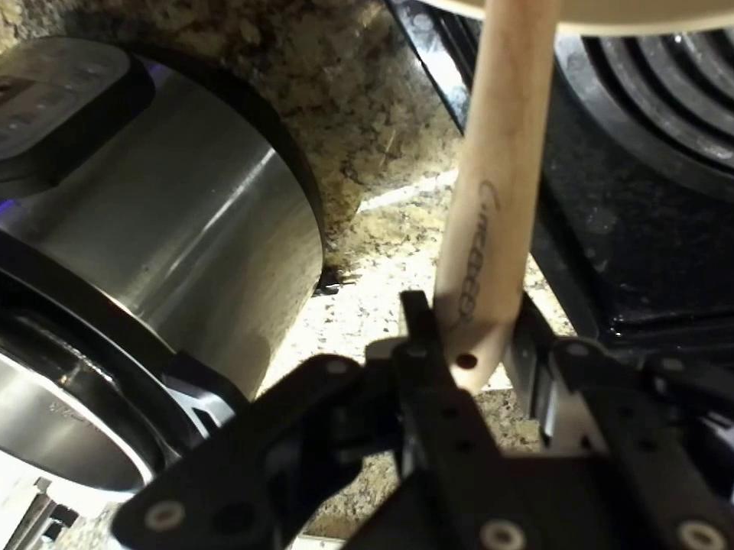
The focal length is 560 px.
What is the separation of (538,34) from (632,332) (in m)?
0.218

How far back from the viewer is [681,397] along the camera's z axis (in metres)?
0.116

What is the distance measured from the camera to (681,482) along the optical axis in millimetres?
78

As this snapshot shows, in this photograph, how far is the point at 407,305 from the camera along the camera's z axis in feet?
0.507

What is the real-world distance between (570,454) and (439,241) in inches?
12.03

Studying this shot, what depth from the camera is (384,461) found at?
515 millimetres

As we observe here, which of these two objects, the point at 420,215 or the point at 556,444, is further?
the point at 420,215

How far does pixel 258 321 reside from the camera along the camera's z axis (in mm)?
317

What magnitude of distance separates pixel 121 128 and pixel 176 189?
1.53 inches

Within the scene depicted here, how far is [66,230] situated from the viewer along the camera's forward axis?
0.789 ft

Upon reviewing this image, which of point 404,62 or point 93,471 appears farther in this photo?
point 93,471

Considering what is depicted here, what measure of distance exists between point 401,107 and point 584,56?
0.426 feet

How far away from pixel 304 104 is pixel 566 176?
171 millimetres

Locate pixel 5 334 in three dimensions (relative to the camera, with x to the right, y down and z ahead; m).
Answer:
(-0.147, 0.024, 0.228)

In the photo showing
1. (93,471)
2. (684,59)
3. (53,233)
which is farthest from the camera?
(93,471)

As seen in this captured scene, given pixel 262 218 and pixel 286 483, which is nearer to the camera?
pixel 286 483

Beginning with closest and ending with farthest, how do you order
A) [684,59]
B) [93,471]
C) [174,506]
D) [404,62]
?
[174,506] → [684,59] → [404,62] → [93,471]

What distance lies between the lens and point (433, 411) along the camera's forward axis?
0.098 m

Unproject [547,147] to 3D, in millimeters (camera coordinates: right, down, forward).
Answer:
(83, -59, 257)

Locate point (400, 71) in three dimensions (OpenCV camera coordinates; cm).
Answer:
(1.9, -11.5, 31.5)

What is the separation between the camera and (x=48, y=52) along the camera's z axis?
0.289 metres

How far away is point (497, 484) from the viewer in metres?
0.077

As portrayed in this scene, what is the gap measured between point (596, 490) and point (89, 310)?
8.18 inches
